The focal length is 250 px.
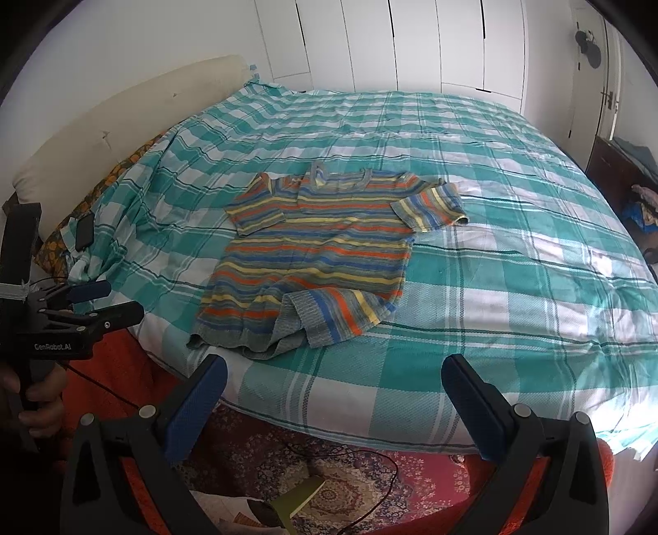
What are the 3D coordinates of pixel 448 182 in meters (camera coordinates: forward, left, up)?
(0.529, -0.280, 0.236)

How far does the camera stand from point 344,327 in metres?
0.322

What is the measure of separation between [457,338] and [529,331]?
0.124 m

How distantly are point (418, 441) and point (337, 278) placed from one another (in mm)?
263

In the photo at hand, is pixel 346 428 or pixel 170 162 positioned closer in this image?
pixel 346 428

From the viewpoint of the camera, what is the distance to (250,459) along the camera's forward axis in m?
0.611

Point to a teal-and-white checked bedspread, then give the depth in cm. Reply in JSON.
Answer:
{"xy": [514, 288], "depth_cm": 32.9}

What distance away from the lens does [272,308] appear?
0.347m

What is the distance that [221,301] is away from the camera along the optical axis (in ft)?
1.240

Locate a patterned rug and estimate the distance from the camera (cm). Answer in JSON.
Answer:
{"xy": [329, 486], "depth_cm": 54.3}

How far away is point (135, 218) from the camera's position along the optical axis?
1.858 ft

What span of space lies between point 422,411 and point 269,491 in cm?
63.3

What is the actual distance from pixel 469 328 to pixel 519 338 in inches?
3.21

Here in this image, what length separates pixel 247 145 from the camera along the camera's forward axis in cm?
87.2

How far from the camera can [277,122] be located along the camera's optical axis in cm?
104.8

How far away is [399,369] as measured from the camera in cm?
28.4

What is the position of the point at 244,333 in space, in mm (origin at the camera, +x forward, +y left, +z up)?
(333, 121, -73)

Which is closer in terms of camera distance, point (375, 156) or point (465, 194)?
point (465, 194)

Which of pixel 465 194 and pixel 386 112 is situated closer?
pixel 465 194
